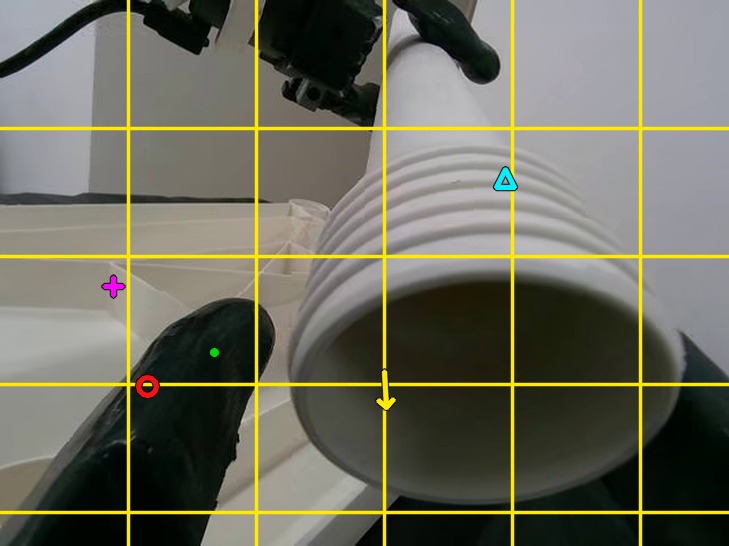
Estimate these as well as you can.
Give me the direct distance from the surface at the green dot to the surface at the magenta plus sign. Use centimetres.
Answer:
27.4
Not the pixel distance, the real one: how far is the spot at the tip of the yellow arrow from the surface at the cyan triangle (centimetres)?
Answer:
4.1
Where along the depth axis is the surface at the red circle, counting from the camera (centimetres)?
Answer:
6.3
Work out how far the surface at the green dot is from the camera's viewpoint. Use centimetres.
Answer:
7.4
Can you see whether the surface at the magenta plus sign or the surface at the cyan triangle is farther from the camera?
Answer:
surface at the magenta plus sign
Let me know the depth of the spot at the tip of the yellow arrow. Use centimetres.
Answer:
7.5
